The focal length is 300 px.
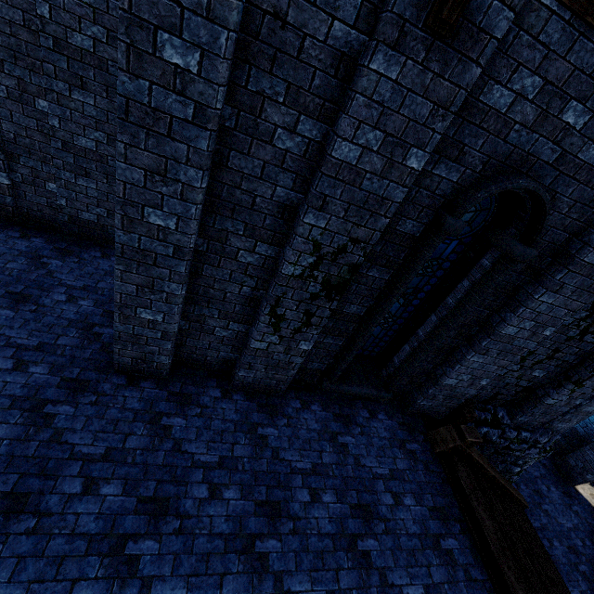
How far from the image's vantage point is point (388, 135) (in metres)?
2.88

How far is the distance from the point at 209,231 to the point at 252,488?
3.63m

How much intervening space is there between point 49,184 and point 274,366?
5809mm

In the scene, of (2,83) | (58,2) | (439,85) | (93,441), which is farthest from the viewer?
(2,83)

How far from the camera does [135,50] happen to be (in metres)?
2.34

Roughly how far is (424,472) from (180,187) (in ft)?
20.2

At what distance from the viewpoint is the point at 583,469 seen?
10.5 metres

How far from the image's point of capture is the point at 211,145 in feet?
9.29

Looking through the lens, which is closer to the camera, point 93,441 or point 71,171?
point 93,441

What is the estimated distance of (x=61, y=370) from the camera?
449 cm

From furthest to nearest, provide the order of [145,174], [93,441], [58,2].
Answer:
[58,2] > [93,441] > [145,174]

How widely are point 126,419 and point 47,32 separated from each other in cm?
603

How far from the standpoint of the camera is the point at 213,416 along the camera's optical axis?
15.9 feet

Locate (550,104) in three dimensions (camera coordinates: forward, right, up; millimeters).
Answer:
(3074, 2627, 1993)

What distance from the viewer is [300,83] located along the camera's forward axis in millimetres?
2793

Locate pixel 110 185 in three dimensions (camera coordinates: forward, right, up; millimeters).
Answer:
(6074, -3806, 2287)

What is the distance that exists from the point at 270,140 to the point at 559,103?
3014 mm

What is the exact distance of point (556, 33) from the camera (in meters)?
2.71

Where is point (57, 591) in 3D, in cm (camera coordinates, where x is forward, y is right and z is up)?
(294, -237, -291)

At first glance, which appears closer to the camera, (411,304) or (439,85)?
(439,85)

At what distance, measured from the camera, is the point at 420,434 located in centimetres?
615

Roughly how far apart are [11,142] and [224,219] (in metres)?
5.12

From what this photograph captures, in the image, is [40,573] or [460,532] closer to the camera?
[40,573]
